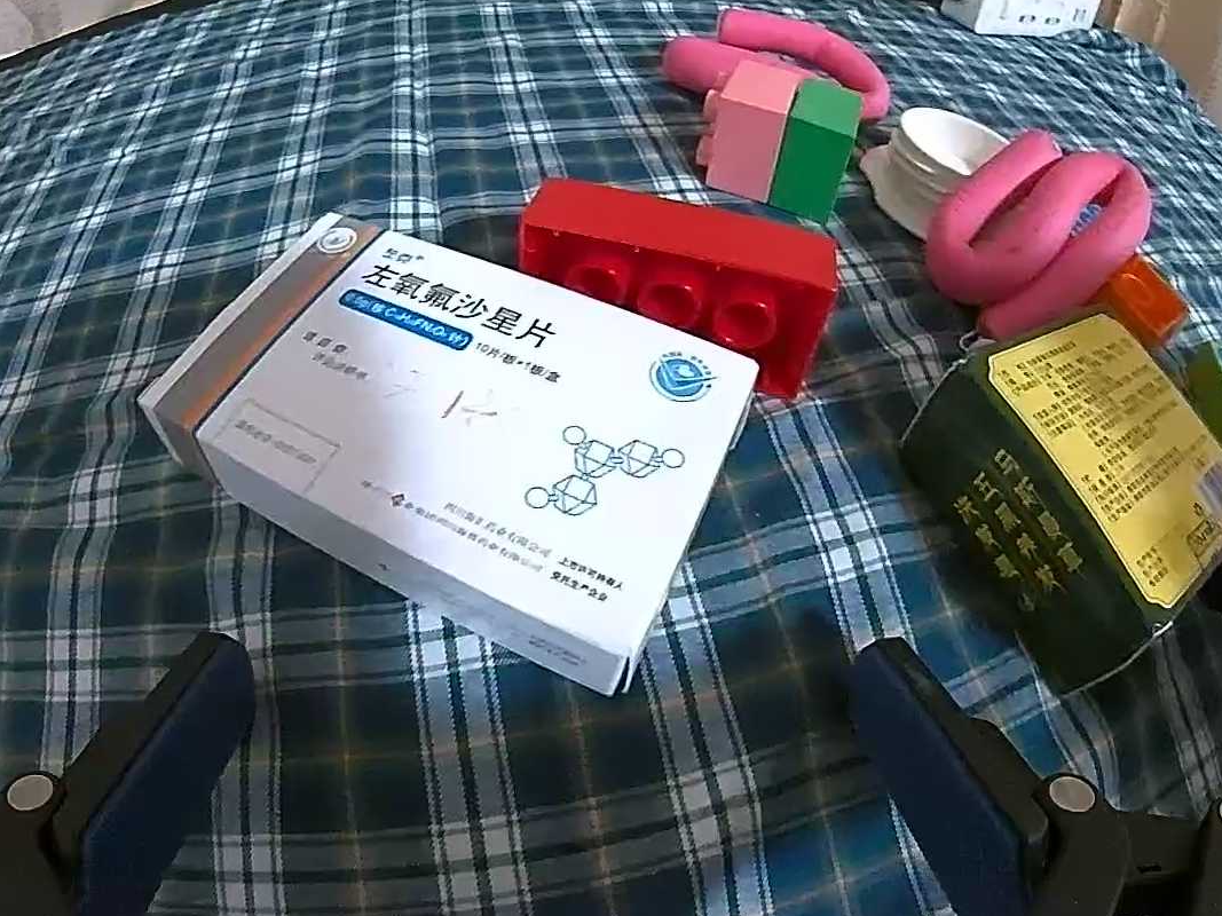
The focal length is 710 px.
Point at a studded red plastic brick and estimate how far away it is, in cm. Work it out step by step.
Location: (680, 283)
Edge pixels: (528, 205), (827, 328)
Size in the image = sqrt((827 - 528)^2 + (328 - 205)^2) = 323 px
Real size ≈ 6.5 cm
Distance from the camera = focal length * real size / size in the image = 710 * 6.5 / 323 = 14.3 cm
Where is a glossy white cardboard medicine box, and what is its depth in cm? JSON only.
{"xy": [451, 432], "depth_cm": 11.6}
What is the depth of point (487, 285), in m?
0.136
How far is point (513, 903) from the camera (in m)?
0.090
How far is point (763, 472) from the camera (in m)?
0.137
